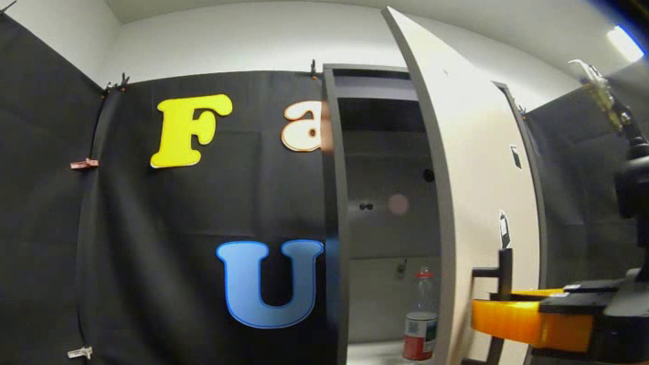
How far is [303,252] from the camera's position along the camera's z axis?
836mm

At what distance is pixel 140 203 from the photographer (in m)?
0.821

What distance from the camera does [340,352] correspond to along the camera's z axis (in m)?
0.367

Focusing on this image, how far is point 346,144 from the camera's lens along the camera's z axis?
2.622ft

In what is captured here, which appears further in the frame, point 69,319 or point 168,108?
point 168,108

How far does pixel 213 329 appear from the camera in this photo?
727 mm

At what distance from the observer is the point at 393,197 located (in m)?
0.760

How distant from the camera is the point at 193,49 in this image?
3.694ft

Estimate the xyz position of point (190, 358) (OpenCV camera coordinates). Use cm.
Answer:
(-39.9, 61.0, 67.8)

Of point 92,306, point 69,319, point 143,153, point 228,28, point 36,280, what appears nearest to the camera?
point 36,280

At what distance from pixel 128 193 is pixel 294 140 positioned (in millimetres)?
606

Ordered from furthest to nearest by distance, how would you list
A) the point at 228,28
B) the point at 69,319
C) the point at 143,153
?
the point at 228,28 > the point at 143,153 > the point at 69,319

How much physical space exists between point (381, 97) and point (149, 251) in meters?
0.816

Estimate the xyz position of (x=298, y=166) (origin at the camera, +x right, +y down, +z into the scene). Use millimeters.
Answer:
(-84, -62, 965)

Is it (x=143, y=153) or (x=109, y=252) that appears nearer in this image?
(x=109, y=252)

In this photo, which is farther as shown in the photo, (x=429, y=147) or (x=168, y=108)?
(x=168, y=108)

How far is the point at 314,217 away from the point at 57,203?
0.822 m

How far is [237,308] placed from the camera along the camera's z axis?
2.463ft

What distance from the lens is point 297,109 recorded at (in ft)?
3.446

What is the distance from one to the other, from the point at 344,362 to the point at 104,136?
3.631 feet

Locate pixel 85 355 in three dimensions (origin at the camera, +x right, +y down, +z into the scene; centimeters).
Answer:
(-73.7, 58.8, 52.6)

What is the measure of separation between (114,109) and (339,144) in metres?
0.978

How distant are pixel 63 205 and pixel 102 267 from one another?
0.273m
